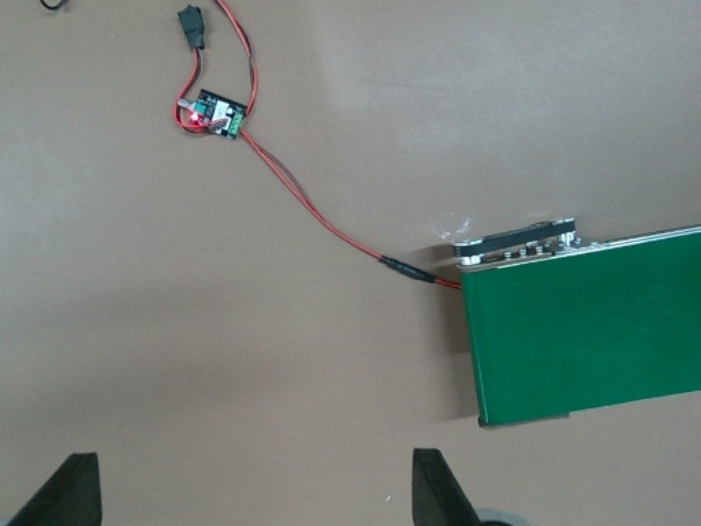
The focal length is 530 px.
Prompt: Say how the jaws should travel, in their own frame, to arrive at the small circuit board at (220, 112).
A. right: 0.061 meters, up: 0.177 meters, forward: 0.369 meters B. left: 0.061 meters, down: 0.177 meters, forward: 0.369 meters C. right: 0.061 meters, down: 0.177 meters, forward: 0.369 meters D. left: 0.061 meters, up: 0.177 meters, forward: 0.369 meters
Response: D

